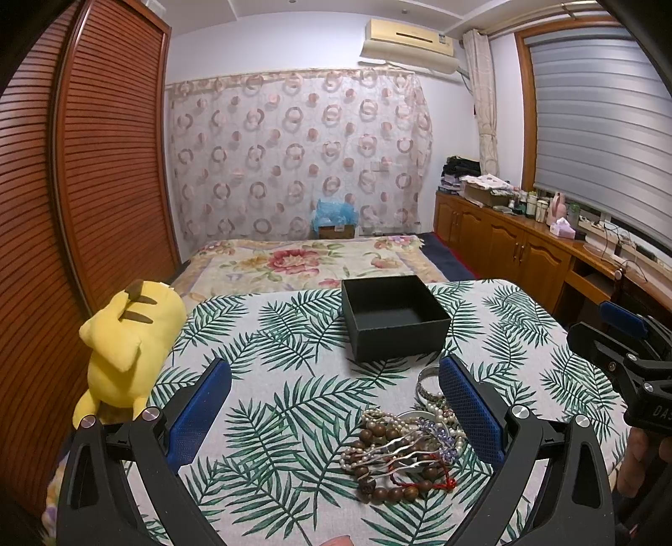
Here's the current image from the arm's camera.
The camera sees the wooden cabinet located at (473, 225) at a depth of 69.1 inches.
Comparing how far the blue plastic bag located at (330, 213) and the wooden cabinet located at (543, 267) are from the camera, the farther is the blue plastic bag.
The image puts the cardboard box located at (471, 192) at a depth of 67.8 inches.
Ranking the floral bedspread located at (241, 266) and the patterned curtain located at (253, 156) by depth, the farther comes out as the patterned curtain.
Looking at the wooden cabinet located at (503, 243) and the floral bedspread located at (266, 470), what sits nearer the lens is the floral bedspread.
